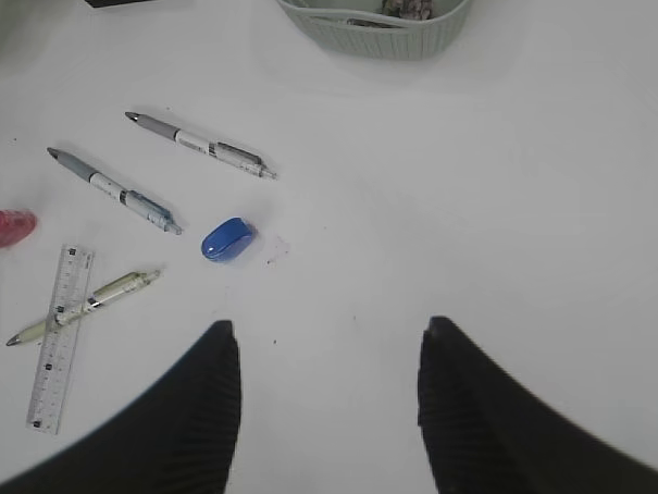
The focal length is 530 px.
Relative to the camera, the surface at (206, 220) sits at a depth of 46 cm.
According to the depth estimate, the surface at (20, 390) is 48 cm from the camera.
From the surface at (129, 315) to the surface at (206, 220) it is 10 cm.
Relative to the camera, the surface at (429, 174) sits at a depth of 42 cm.
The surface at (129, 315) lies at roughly 46 cm from the camera.
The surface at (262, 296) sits 44 cm from the camera.
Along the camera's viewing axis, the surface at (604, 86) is 40 cm out.
